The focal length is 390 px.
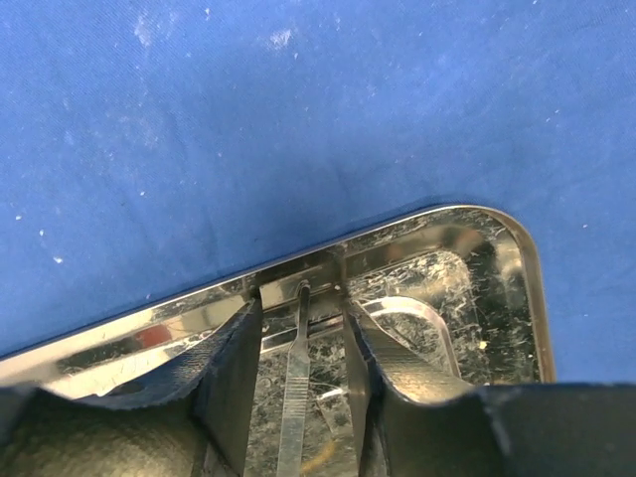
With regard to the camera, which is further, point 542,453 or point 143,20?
point 143,20

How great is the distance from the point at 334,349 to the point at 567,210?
104 mm

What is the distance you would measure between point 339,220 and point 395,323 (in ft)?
0.172

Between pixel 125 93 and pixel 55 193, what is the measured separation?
0.041 meters

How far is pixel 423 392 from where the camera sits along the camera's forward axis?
6.7cm

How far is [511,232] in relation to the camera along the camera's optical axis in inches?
5.52

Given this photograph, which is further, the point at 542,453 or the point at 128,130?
the point at 128,130

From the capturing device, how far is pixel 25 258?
5.24 inches

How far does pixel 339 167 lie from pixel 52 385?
0.147m

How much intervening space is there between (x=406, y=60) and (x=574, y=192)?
78 millimetres

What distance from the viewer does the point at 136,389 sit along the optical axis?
7.1 cm

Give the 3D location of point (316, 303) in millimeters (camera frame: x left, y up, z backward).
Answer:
(3, -24, -151)

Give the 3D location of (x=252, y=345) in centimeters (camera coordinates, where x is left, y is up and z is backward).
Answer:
(2.3, -3.3, -12.4)

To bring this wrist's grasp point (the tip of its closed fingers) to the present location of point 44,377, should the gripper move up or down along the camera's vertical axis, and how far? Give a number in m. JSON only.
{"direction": "down", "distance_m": 0.030}

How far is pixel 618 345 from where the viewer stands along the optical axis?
0.171 meters

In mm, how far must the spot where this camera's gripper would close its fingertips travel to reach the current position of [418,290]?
46

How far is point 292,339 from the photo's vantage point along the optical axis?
15.7 cm

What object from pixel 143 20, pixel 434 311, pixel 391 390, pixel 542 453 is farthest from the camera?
pixel 434 311

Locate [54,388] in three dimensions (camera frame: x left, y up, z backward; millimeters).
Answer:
(112, -61, -159)

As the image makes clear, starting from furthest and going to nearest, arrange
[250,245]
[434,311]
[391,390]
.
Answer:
1. [434,311]
2. [250,245]
3. [391,390]

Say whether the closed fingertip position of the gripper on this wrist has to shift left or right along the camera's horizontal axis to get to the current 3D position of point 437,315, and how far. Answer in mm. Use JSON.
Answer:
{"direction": "right", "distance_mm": 54}

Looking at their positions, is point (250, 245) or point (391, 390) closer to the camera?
point (391, 390)

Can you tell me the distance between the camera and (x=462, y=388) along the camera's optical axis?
0.068 m

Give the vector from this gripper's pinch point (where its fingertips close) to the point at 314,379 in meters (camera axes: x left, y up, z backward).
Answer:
(-0.004, -0.035, -0.018)

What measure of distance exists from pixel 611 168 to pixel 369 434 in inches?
4.97

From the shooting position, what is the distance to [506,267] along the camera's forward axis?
147 mm

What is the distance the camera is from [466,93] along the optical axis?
12.2 centimetres
